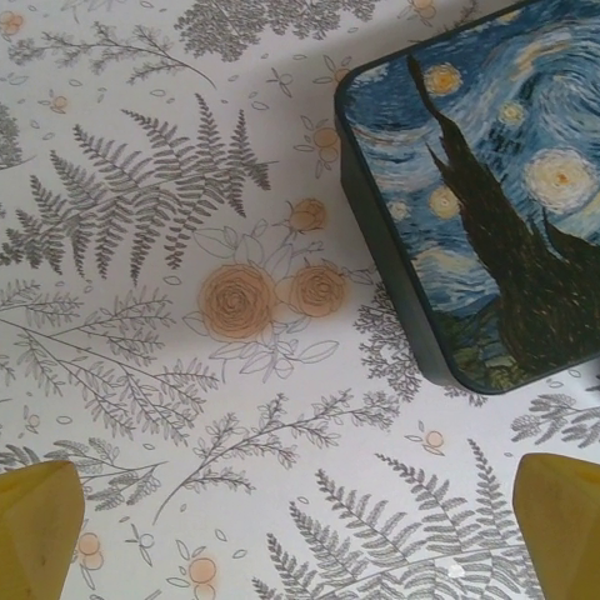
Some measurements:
| hand lateral shift for the dark blue swirl-painted box at 535,164 | 84 millimetres right |
| end effector approach offset of the dark blue swirl-painted box at 535,164 | 103 millimetres |
